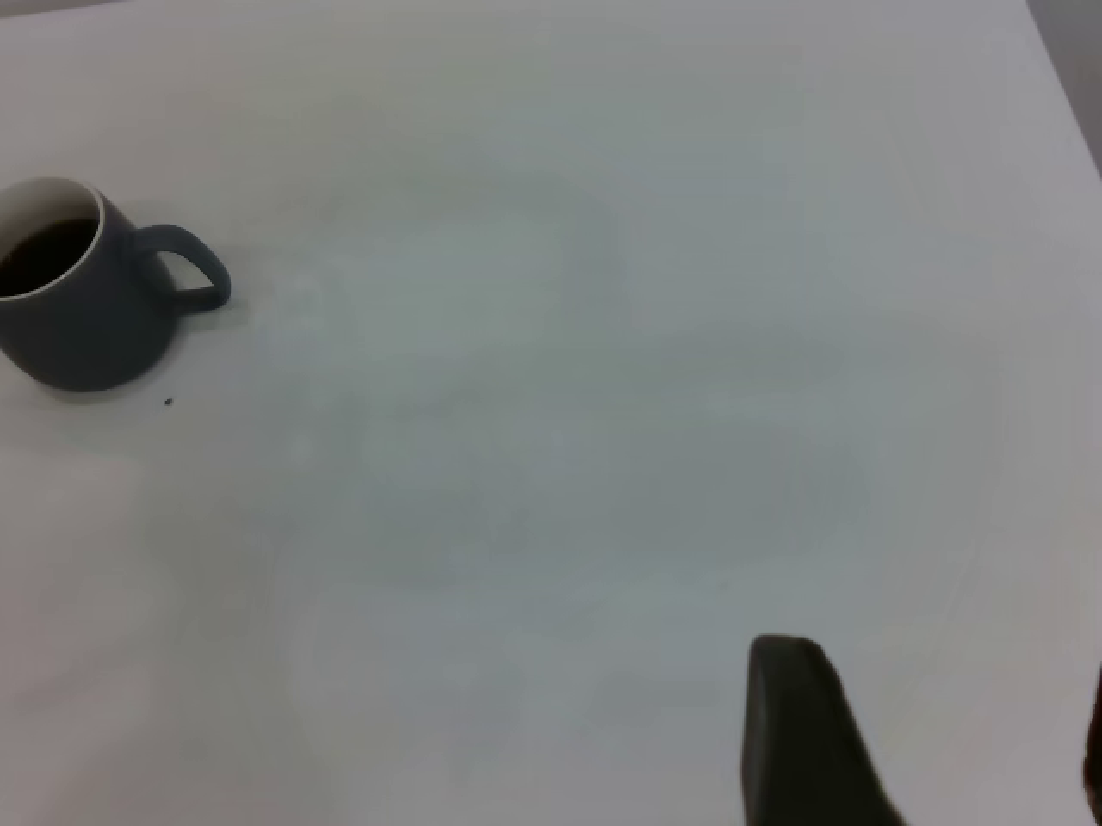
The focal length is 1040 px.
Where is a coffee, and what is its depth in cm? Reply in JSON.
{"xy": [55, 248], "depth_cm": 55.1}
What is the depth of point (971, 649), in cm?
46.6
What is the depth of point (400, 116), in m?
0.64
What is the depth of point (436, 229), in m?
0.60
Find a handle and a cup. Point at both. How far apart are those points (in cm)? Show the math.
Handle: at (155, 240), depth ≈ 53.5 cm
Cup: at (93, 305), depth ≈ 51.6 cm
Offset in the image plane ≈ 4.2 cm
Depth offset = 53.5 − 51.6 = 1.9 cm
Total distance = √(offset in the image plane² + depth offset²) = √(4.2² + 1.9²) = 4.6 cm
